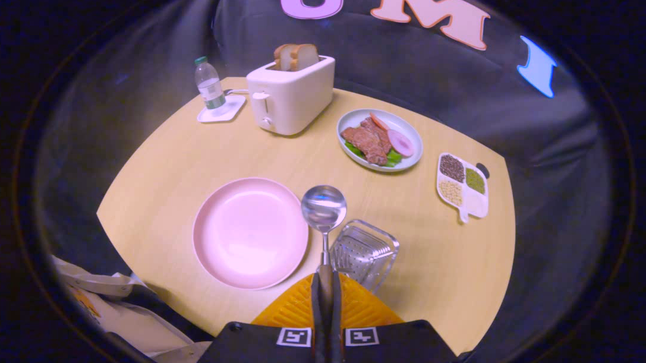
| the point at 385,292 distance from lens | 257mm |
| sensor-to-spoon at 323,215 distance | 186mm |
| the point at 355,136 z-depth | 399mm |
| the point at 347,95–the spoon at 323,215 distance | 516mm |
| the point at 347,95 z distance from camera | 557mm |
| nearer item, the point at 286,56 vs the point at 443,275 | the point at 443,275 |
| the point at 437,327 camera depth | 204mm |
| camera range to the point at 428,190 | 367mm |
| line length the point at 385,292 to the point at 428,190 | 247mm |
